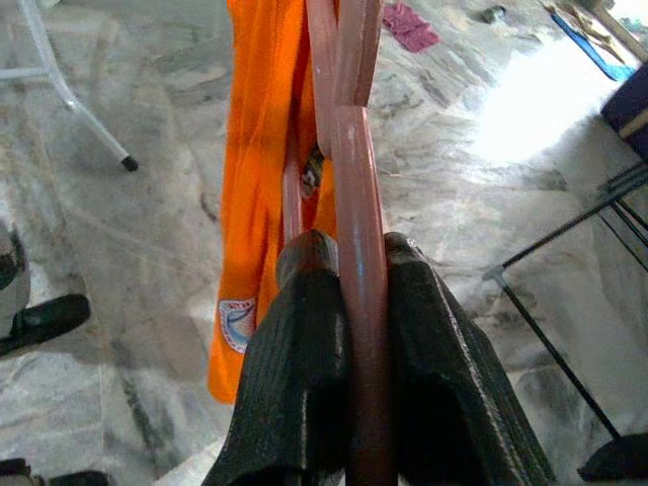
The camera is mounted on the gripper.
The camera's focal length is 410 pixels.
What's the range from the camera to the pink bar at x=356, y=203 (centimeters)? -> 7.3 cm
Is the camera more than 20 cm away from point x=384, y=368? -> nope
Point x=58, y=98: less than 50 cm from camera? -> nope
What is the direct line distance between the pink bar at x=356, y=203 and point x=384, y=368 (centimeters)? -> 2.8 cm
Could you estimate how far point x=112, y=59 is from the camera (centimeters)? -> 110.9 cm
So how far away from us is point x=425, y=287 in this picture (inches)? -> 2.7 in
